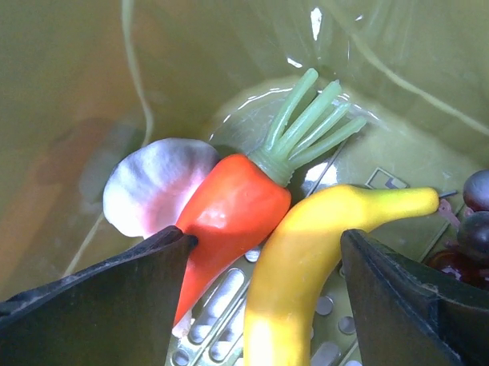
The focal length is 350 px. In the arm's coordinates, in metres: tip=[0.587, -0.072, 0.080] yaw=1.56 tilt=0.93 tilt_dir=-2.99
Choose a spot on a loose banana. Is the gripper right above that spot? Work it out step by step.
Loose banana: pixel (293, 272)
Going straight down, the gripper lands at: (266, 231)
Error right in the picture ~ 0.012 m
Error up in the picture ~ -0.017 m
Picture right, in the arm's axes = (cos(yaw), sin(yaw)) = (cos(1.56), sin(1.56)) = (0.011, 1.000)
Picture up, in the arm's axes = (-sin(yaw), cos(yaw)) = (-1.000, 0.011)
Move = error right * picture right + error up * picture up = 0.012 * (0.011, 1.000) + (-0.017) * (-1.000, 0.011) = (0.017, 0.012) m
Target = tip + move = (0.587, -0.072) + (0.017, 0.012) = (0.604, -0.060) m
Distance to move = sqrt(0.017**2 + 0.012**2) = 0.021 m
Lined up (within 0.02 m)? 0.021 >= 0.02, so no
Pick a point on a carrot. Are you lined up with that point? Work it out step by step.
Carrot: pixel (233, 208)
Going straight down, the gripper lands at: (266, 231)
Error right in the picture ~ -0.013 m
Error up in the picture ~ 0.011 m
Picture right, in the arm's axes = (cos(yaw), sin(yaw)) = (cos(1.56), sin(1.56)) = (0.011, 1.000)
Picture up, in the arm's axes = (-sin(yaw), cos(yaw)) = (-1.000, 0.011)
Move = error right * picture right + error up * picture up = -0.013 * (0.011, 1.000) + 0.011 * (-1.000, 0.011) = (-0.011, -0.013) m
Target = tip + move = (0.587, -0.072) + (-0.011, -0.013) = (0.576, -0.085) m
Distance to move = sqrt((-0.011)**2 + (-0.013)**2) = 0.017 m
Lined up (within 0.02 m)? 0.017 < 0.02, so yes
